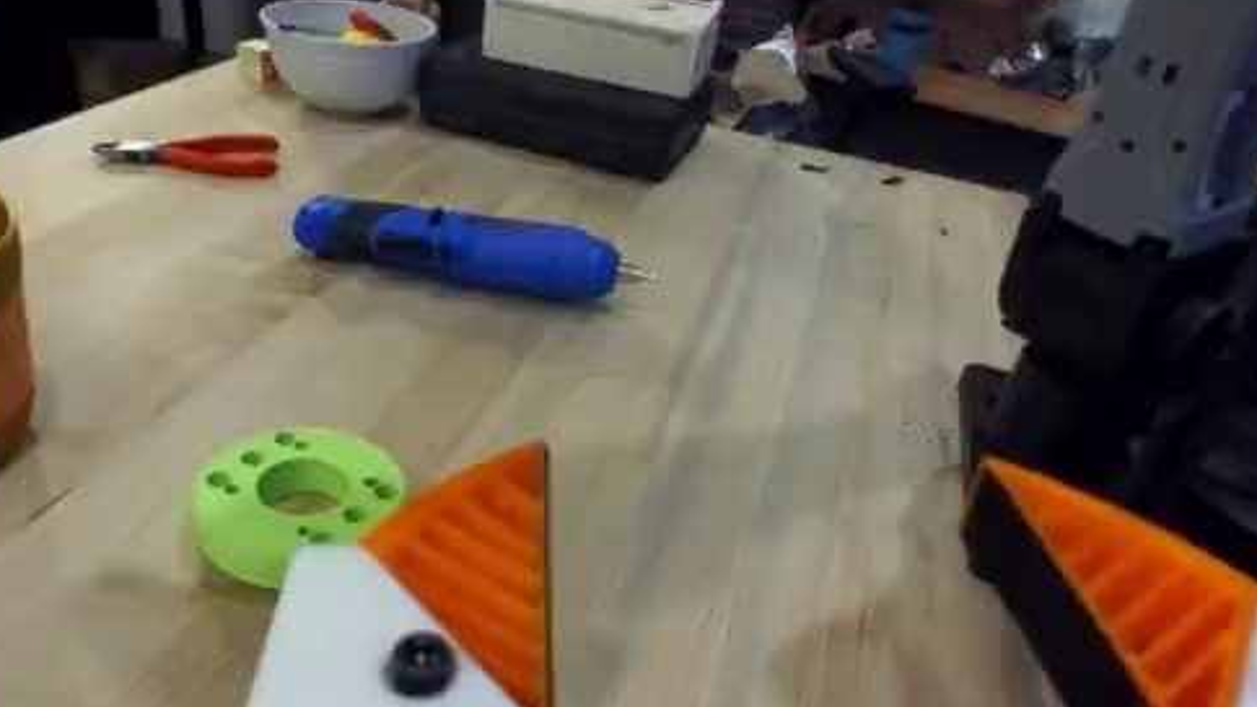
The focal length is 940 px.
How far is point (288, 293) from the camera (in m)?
0.568
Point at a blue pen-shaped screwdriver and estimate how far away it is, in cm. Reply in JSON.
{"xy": [535, 260], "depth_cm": 57.2}
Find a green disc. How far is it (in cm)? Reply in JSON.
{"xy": [299, 488], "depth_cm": 41.5}
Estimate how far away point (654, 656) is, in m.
0.370
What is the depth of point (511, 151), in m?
0.818
